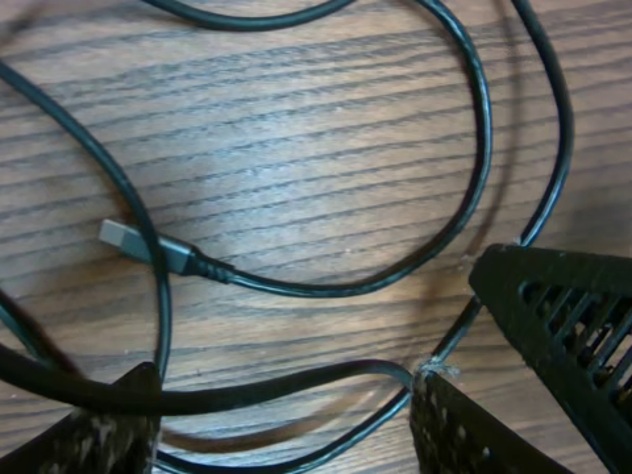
Say which is nearer to the lens: the point at x=74, y=123 or the point at x=267, y=454. the point at x=74, y=123
depth from camera for the point at x=29, y=187
No need to be exact. 13 centimetres
For this image, determine the depth of the point at x=270, y=440. No need to be exact. 15 centimetres
Q: distance between the point at x=54, y=342 and the point at x=267, y=454? No need to be exact. 8 centimetres
What depth does the camera see the point at x=54, y=342 at? No need to be exact. 13 centimetres
If I'm looking through this camera, how far away is the point at x=123, y=66? No need to be exact. 13 centimetres
depth from camera for the point at x=117, y=213
No need to be exact. 13 centimetres
